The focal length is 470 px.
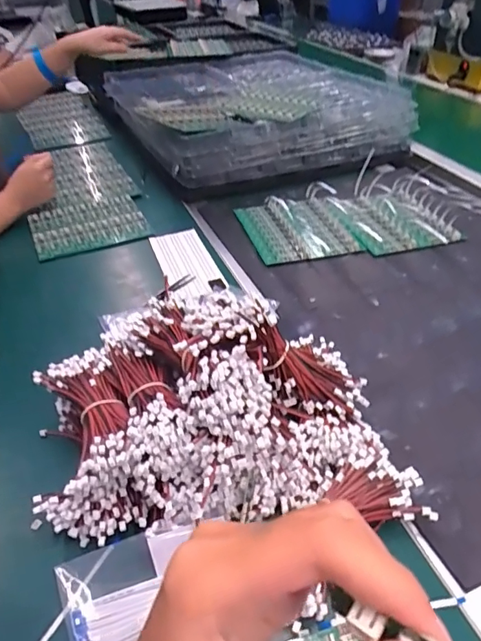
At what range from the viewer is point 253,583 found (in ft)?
0.416

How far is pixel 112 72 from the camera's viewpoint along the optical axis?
122.9 centimetres

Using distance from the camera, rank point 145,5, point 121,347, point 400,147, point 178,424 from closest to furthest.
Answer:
1. point 178,424
2. point 121,347
3. point 400,147
4. point 145,5

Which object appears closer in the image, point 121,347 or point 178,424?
point 178,424

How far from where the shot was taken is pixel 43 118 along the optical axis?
4.159ft

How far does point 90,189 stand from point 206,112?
284 millimetres

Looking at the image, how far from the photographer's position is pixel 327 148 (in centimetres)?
94.2

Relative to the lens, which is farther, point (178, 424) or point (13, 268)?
point (13, 268)

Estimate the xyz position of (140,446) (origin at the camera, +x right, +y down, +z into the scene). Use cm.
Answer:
(-8.4, 10.5, 39.5)

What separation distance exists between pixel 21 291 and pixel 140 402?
453mm

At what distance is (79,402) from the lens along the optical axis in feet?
1.520

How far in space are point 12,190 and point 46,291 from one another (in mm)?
226

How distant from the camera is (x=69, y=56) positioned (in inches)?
39.98

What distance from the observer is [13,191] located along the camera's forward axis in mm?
830

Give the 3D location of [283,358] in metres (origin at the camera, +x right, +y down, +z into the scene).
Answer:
(0.042, 0.037, 0.459)

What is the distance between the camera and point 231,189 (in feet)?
2.986

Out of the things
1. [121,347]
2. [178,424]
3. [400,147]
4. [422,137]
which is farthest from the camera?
[422,137]

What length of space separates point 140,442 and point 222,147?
61.9 cm

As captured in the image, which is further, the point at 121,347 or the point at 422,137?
the point at 422,137

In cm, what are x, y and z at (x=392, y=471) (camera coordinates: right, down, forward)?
(13.3, 13.2, 41.3)

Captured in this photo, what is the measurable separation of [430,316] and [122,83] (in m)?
1.060

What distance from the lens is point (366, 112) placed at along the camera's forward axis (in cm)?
94.6

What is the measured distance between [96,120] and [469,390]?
46.16 inches
